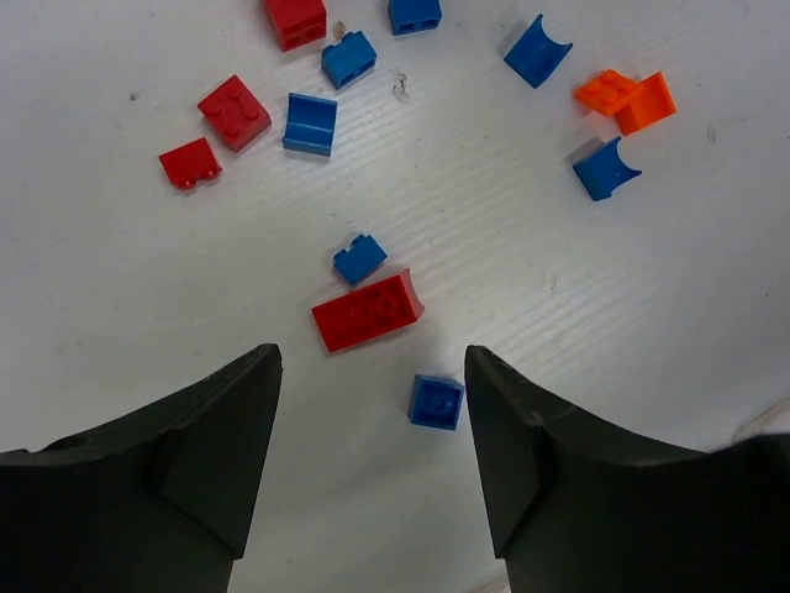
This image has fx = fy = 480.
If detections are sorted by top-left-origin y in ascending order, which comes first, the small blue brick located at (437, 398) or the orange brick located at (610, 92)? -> The orange brick.
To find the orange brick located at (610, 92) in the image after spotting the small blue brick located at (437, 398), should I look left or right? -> Right.
